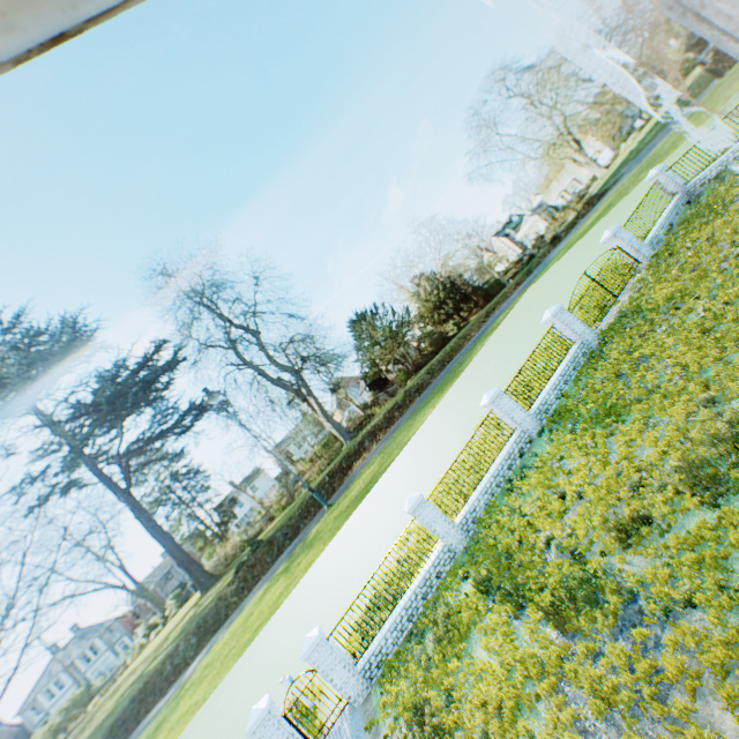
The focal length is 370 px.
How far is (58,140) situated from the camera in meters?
48.0

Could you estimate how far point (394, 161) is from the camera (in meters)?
58.4

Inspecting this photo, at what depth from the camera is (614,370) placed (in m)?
12.6

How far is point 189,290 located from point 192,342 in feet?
28.4

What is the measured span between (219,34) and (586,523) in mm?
66023

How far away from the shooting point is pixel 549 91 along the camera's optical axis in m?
50.2

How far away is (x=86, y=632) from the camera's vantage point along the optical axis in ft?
173

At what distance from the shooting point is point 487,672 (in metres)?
7.41

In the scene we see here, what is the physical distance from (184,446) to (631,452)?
67.4 meters

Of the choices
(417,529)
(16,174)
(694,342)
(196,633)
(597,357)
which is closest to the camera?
(694,342)

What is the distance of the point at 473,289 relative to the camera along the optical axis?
6381 cm

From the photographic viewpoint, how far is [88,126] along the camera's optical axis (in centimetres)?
4862

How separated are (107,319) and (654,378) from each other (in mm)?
68032

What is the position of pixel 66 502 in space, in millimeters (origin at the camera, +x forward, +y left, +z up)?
(55219, 45297, -19931)

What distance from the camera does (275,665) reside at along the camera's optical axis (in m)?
24.8

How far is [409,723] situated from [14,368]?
222 feet

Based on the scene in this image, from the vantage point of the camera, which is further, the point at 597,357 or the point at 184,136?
the point at 184,136

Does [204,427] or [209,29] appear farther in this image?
[204,427]

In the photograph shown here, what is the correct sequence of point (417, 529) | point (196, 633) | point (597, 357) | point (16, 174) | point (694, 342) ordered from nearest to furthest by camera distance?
1. point (694, 342)
2. point (597, 357)
3. point (417, 529)
4. point (16, 174)
5. point (196, 633)

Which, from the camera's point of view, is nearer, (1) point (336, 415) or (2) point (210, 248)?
(2) point (210, 248)

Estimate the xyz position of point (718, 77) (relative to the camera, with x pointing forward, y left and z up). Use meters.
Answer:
(43.22, -40.86, 34.10)

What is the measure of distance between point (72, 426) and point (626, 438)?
7005 centimetres

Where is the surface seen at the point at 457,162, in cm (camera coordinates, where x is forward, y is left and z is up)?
(5697, -1362, 3196)
